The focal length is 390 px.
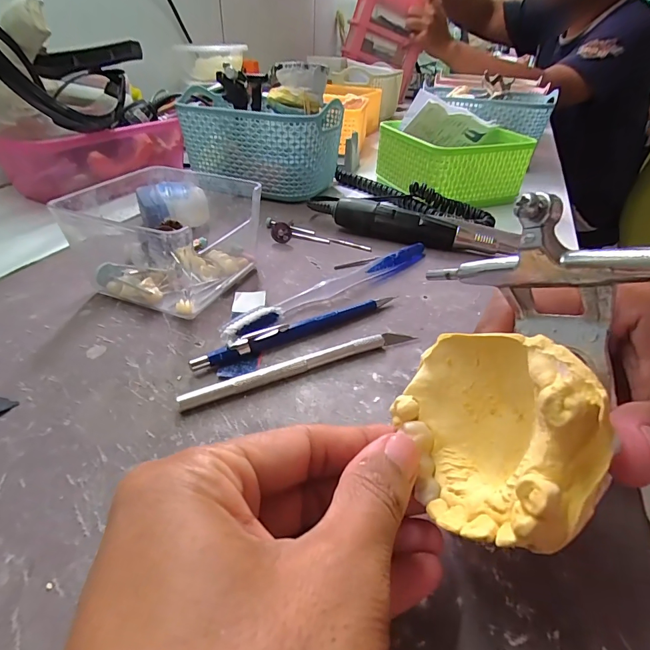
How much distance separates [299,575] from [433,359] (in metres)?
0.088

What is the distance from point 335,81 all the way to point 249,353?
0.716 metres

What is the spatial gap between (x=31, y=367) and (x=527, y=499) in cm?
23.7

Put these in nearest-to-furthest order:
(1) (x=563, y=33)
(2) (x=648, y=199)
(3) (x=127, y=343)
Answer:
(3) (x=127, y=343) < (1) (x=563, y=33) < (2) (x=648, y=199)

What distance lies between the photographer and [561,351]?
0.106 m

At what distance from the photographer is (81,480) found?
0.159 meters

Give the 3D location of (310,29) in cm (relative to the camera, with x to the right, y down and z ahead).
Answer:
(-3.3, -66.7, 89.9)

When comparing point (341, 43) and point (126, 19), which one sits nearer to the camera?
point (126, 19)

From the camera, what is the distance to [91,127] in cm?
36.5

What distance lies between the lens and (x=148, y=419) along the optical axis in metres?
0.184

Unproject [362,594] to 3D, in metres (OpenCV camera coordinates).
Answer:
(0.007, 0.051, 0.073)

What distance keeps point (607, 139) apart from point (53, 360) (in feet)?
4.738

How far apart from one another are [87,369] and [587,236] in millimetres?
1550

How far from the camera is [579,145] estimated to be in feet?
3.727

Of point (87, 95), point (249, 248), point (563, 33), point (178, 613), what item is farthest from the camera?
point (563, 33)

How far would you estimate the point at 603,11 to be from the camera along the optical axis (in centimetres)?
100.1

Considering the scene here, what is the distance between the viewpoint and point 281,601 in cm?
6.9

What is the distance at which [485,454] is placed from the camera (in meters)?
0.128

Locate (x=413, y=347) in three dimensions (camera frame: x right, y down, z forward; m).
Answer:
(0.052, 0.014, 0.233)

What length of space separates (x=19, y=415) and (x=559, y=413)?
22.0 centimetres

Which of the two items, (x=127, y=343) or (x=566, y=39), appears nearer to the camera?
(x=127, y=343)

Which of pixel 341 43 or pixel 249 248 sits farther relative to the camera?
pixel 341 43

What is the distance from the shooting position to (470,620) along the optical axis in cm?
12.5
